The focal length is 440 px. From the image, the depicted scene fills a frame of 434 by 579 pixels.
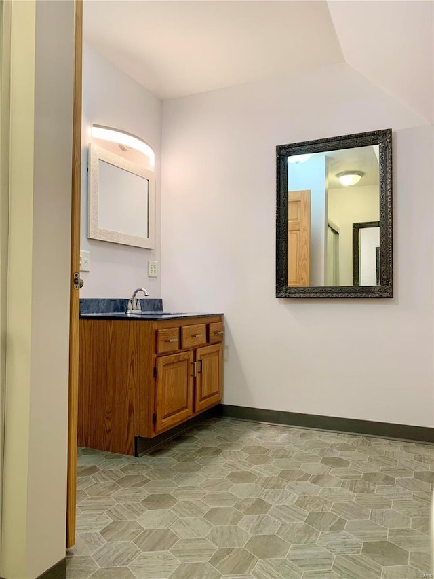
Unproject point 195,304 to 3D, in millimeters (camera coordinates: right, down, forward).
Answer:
(-167, 117, 3461)

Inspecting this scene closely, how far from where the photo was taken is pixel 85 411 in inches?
103

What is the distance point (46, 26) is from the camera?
4.43 feet

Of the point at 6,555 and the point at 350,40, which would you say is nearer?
the point at 6,555

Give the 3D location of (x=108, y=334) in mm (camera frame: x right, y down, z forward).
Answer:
(-629, 263, 2559)

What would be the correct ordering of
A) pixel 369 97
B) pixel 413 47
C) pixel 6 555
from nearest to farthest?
pixel 6 555
pixel 413 47
pixel 369 97

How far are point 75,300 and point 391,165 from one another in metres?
2.23

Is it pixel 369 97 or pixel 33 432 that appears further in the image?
pixel 369 97

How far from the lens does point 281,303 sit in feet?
10.3

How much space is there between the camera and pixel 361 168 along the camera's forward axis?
2924 mm

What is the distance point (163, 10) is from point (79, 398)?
88.7 inches

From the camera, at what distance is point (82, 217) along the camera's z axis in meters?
2.80

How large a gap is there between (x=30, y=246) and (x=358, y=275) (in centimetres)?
218

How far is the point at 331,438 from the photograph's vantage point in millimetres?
2854

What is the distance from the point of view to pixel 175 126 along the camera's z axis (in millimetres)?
3564

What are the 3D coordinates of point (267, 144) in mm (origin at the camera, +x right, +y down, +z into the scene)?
(370, -1064, 3244)

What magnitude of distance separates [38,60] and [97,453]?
2025 mm

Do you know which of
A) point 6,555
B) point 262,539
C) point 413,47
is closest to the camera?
point 6,555

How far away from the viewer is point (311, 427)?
9.98 ft

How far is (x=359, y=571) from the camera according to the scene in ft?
4.73

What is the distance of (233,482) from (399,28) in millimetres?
2324

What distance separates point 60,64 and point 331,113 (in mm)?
2143

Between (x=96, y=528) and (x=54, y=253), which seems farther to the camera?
(x=96, y=528)
